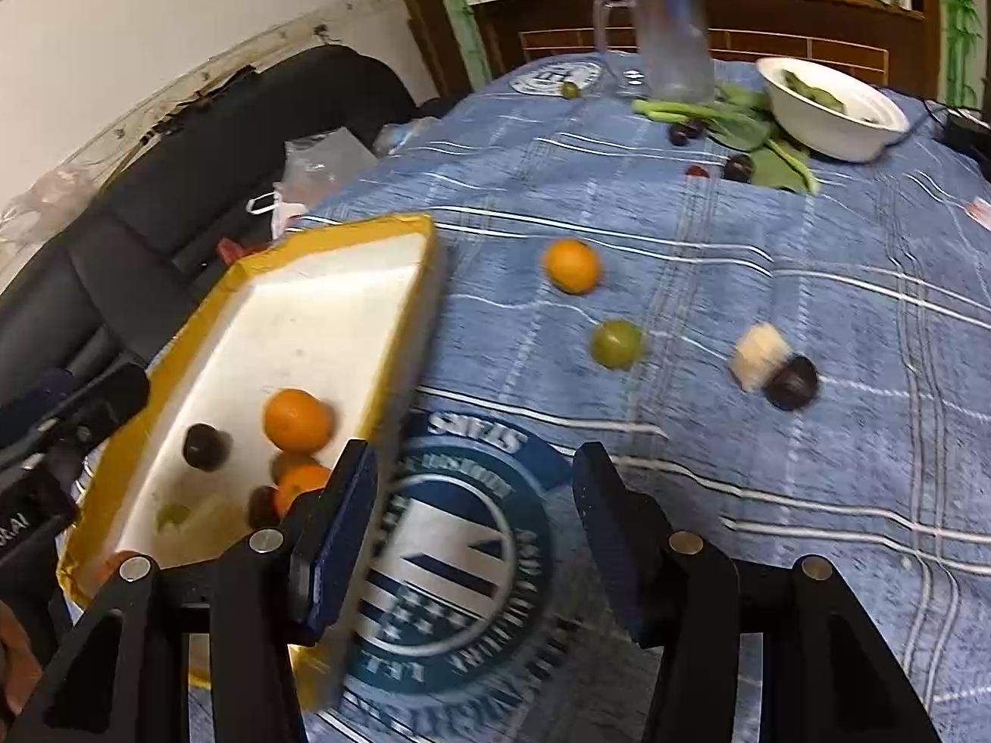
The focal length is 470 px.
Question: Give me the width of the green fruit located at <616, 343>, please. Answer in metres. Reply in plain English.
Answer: The green fruit located at <616, 343>: about 0.028 metres.

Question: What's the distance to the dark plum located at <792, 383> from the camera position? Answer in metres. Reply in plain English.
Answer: That's 0.170 metres.

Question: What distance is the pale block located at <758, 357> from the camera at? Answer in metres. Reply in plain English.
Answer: About 0.178 metres.

